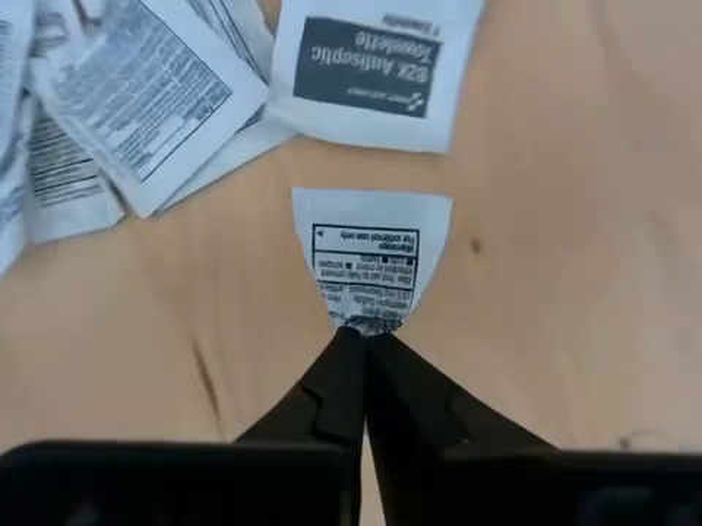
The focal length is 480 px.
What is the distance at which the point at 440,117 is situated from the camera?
0.12 meters

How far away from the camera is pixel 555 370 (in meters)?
0.13

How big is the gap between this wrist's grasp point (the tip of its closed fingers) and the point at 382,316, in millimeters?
15

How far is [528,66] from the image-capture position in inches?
4.77

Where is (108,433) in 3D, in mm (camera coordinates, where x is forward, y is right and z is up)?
(127, -69, -48)

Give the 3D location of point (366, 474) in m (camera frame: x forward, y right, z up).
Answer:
(0.133, 0.004, -0.060)

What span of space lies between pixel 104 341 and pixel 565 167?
0.13 m

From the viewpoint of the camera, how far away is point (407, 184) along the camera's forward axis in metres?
0.12

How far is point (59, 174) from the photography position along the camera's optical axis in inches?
4.59

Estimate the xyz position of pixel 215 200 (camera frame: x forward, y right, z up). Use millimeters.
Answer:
(119, -35, 16)

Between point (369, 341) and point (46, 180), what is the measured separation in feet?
0.31

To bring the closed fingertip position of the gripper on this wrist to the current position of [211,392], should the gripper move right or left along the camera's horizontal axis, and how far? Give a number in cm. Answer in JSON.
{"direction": "left", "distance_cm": 3.8}

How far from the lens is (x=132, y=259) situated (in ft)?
0.40

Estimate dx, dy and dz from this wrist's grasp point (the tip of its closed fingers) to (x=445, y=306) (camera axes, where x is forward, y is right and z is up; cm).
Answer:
(1.8, 2.4, 0.9)

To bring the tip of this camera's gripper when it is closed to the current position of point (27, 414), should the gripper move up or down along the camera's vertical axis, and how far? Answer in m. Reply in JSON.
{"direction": "down", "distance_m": 0.024}

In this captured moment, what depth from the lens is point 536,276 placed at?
12.9cm

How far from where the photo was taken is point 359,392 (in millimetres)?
76

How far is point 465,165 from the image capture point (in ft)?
0.40

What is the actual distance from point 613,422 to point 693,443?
0.02 m

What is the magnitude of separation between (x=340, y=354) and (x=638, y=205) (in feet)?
0.30

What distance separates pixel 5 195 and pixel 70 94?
0.03 meters

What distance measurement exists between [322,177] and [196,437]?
0.08 m
